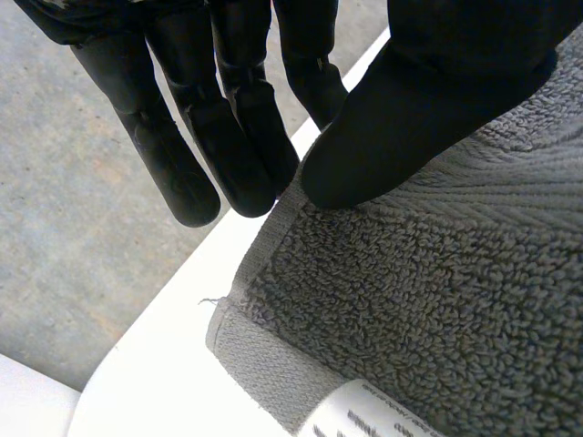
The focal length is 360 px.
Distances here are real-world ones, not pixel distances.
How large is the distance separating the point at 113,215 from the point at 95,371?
0.708 feet

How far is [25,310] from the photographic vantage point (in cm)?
44.6

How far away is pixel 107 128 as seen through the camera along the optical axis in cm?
44.5

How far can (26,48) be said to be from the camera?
1.327 feet

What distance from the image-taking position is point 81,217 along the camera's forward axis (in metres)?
0.452

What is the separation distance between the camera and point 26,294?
0.444 m

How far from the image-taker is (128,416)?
1.047 feet

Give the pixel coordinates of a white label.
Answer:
(364, 415)

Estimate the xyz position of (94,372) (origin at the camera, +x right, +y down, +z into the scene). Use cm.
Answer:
(-26.7, 20.4, 47.8)

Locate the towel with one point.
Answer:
(437, 300)

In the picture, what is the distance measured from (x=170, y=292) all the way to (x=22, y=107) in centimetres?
27.8

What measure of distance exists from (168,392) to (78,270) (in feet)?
0.827

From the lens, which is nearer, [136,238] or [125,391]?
[125,391]

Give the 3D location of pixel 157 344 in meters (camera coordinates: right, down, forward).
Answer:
(-0.145, 0.132, 0.382)

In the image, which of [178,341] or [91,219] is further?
[91,219]

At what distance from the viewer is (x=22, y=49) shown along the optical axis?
0.403 metres

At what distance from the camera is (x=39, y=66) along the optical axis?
411 millimetres

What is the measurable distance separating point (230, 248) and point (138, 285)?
168 mm
